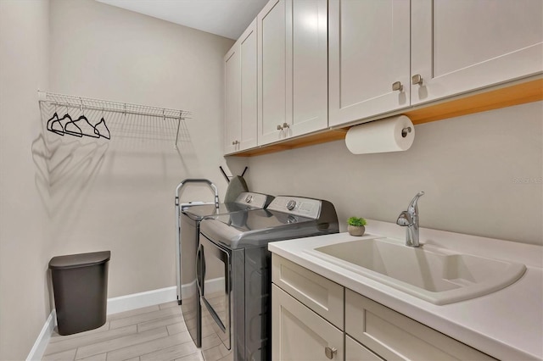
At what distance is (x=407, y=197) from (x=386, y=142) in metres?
0.35

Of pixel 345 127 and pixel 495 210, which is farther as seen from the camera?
pixel 345 127

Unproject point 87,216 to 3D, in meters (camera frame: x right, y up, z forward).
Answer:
(-1.63, -0.32, 2.30)

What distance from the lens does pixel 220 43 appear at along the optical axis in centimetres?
290

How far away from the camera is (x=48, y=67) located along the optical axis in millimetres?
2141

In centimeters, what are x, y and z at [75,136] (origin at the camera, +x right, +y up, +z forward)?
(-170, 38, 226)

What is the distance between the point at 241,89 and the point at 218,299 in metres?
1.76

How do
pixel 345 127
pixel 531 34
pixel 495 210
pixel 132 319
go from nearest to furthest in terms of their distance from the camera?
pixel 531 34, pixel 495 210, pixel 345 127, pixel 132 319

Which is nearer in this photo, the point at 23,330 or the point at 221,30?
the point at 23,330

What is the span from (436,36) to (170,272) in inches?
109

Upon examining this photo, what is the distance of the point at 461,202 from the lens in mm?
1099

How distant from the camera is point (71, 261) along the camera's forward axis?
6.80 ft

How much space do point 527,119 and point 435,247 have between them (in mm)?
576

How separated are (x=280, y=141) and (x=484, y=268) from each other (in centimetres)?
127

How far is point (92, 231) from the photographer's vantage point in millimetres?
2316

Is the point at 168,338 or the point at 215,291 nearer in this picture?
the point at 215,291

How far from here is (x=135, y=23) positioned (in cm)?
249

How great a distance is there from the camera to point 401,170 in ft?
4.38

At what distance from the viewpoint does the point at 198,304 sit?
1766 millimetres

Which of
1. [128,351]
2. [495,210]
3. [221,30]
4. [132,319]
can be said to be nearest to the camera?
[495,210]

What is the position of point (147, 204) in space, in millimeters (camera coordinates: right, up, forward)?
(-1215, -236, 2539)

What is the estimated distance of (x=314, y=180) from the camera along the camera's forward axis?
1932mm

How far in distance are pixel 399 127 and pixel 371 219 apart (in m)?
0.58
